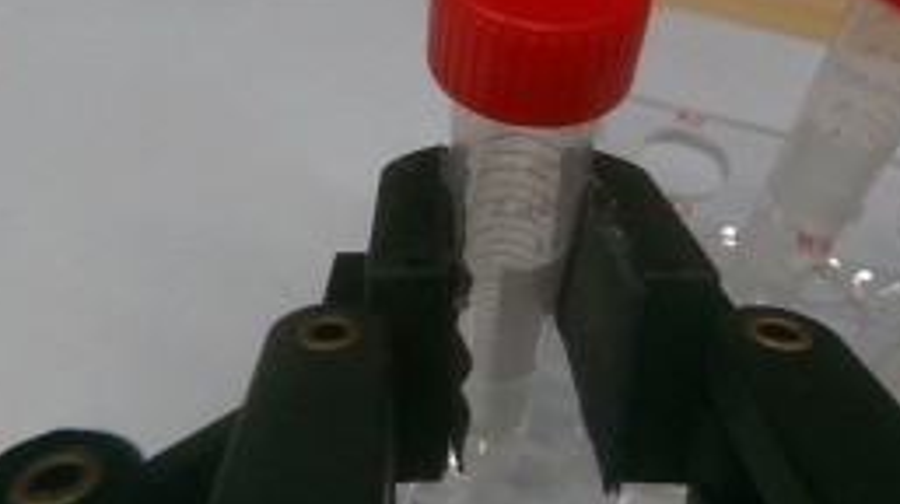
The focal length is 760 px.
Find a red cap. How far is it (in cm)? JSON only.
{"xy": [541, 5], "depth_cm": 6.3}
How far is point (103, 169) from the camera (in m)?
0.234
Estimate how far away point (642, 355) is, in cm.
7.6
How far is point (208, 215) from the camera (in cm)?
22.3
